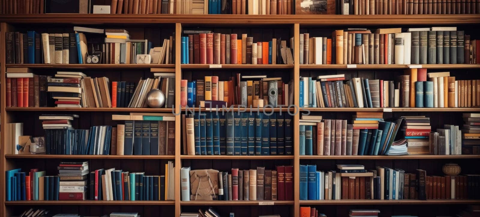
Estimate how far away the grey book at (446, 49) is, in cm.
281.1
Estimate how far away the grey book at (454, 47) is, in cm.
281.2
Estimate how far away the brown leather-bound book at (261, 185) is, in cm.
283.0
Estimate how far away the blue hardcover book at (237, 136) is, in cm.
283.0
